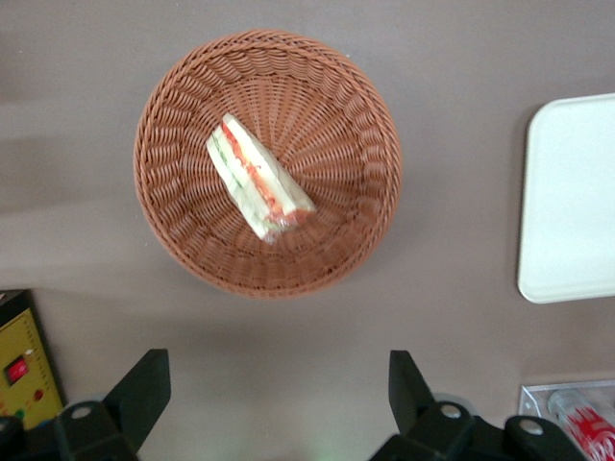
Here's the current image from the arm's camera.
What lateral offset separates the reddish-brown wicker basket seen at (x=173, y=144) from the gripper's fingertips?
143 millimeters to the left

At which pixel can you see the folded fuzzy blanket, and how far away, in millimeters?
I don't see a folded fuzzy blanket.

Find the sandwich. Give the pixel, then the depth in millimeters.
(x=258, y=181), 364 millimeters

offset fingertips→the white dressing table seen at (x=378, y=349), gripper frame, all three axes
No white dressing table in view, so I can't say.

